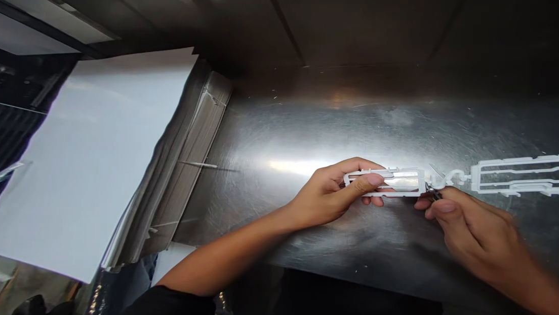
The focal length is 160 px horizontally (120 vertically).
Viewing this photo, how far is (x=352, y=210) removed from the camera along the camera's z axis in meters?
0.246

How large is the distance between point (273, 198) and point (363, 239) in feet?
0.598

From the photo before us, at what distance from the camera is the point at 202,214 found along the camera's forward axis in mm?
389

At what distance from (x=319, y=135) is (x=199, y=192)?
0.984 ft

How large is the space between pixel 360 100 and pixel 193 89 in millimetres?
323

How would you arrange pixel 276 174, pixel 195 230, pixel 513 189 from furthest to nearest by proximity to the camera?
pixel 195 230 → pixel 276 174 → pixel 513 189

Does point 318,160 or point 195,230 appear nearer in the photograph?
point 318,160

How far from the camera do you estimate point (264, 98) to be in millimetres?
405

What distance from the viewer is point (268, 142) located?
0.362 m

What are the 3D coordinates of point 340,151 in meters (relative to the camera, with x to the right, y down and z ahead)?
(0.111, -0.015, 0.284)

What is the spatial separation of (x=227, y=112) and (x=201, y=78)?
92 mm

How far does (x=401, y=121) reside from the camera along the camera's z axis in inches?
9.83

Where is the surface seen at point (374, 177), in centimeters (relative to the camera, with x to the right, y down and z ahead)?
(9.9, 2.9, 15.0)

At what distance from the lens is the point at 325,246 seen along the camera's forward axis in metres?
0.251

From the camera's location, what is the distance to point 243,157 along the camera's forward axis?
380mm

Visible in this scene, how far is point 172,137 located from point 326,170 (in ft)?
0.984

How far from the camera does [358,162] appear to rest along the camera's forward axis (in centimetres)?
16.5

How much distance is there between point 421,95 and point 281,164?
1.062ft

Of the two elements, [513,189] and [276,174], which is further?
[276,174]

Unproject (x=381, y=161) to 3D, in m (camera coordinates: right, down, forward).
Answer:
(0.174, 0.009, 0.244)

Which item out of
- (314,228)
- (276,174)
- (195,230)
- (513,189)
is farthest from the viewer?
(195,230)

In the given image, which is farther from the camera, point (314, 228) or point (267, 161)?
point (267, 161)

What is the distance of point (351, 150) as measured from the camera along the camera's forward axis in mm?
274
